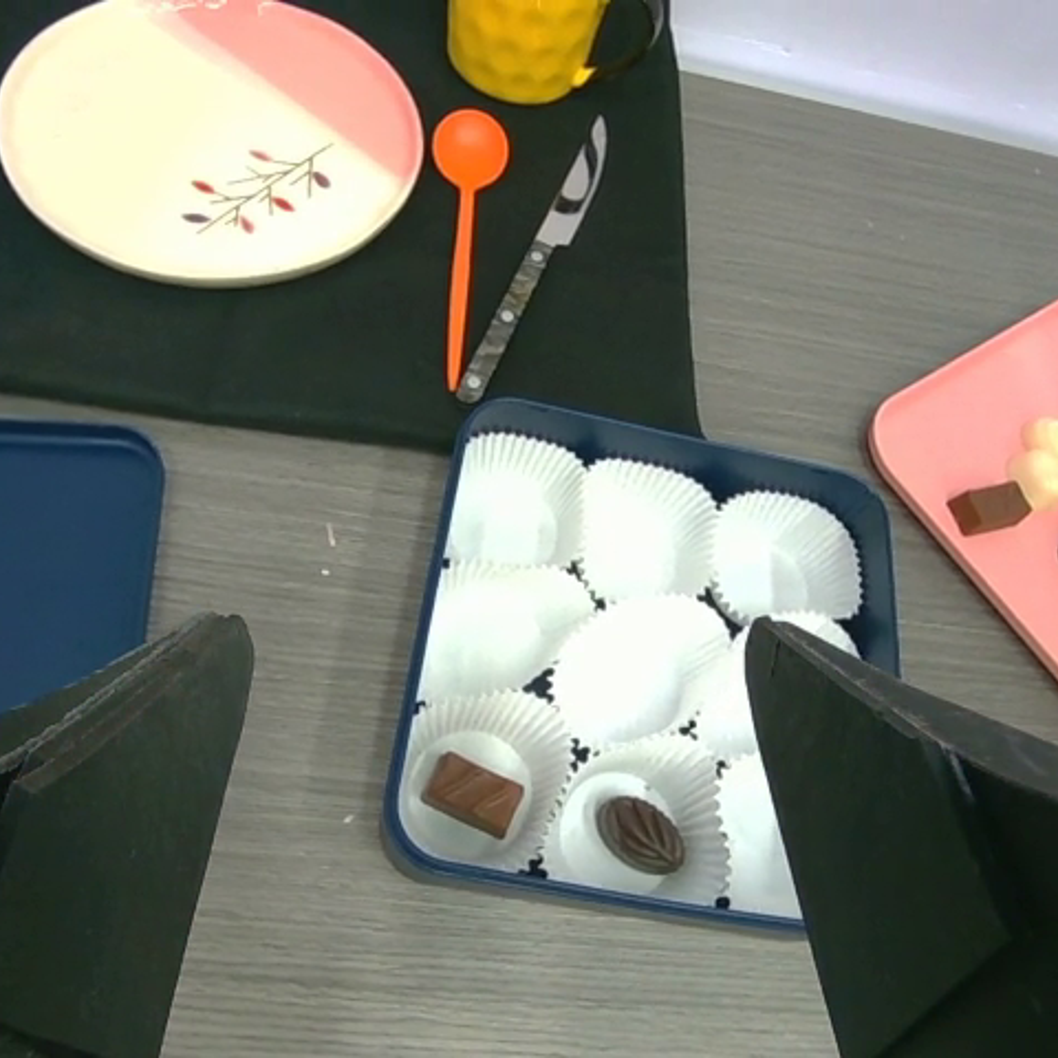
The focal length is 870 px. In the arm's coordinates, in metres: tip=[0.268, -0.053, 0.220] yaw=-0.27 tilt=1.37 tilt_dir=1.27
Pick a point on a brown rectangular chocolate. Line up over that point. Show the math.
Brown rectangular chocolate: pixel (466, 792)
Going straight down, the gripper lands at: (402, 831)
Error right in the picture ≈ 0.022 m
Error up in the picture ≈ 0.012 m
Picture right, in the arm's axes = (cos(yaw), sin(yaw)) = (cos(-0.27), sin(-0.27)) = (0.964, -0.267)
Picture up, in the arm's axes = (-sin(yaw), cos(yaw)) = (0.267, 0.964)
Move = error right × picture right + error up × picture up = 0.022 × (0.964, -0.267) + 0.012 × (0.267, 0.964) = (0.024, 0.006) m
Target = tip + move = (0.268, -0.053) + (0.024, 0.006) = (0.292, -0.047) m
Distance to move = √(0.024² + 0.006²) = 0.025 m
Already lined up (within 0.02 m)? 0.025 ≥ 0.02, so no
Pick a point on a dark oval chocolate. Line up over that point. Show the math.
Dark oval chocolate: pixel (642, 838)
Going straight down, the gripper lands at: (402, 831)
Error right in the picture ≈ 0.089 m
Error up in the picture ≈ -0.002 m
Picture right, in the arm's axes = (cos(yaw), sin(yaw)) = (cos(-0.27), sin(-0.27)) = (0.964, -0.267)
Picture up, in the arm's axes = (-sin(yaw), cos(yaw)) = (0.267, 0.964)
Move = error right × picture right + error up × picture up = 0.089 × (0.964, -0.267) + (-0.002) × (0.267, 0.964) = (0.085, -0.026) m
Target = tip + move = (0.268, -0.053) + (0.085, -0.026) = (0.353, -0.079) m
Distance to move = √(0.085² + (-0.026)²) = 0.089 m
Already lined up (within 0.02 m)? 0.089 ≥ 0.02, so no
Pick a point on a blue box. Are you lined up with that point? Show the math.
Blue box: pixel (721, 468)
Going straight down, the gripper lands at: (402, 831)
Error right in the picture ≈ 0.126 m
Error up in the picture ≈ 0.148 m
Picture right, in the arm's axes = (cos(yaw), sin(yaw)) = (cos(-0.27), sin(-0.27)) = (0.964, -0.267)
Picture up, in the arm's axes = (-sin(yaw), cos(yaw)) = (0.267, 0.964)
Move = error right × picture right + error up × picture up = 0.126 × (0.964, -0.267) + 0.148 × (0.267, 0.964) = (0.161, 0.109) m
Target = tip + move = (0.268, -0.053) + (0.161, 0.109) = (0.429, 0.056) m
Distance to move = √(0.161² + 0.109²) = 0.194 m
Lined up (within 0.02 m)? 0.194 ≥ 0.02, so no
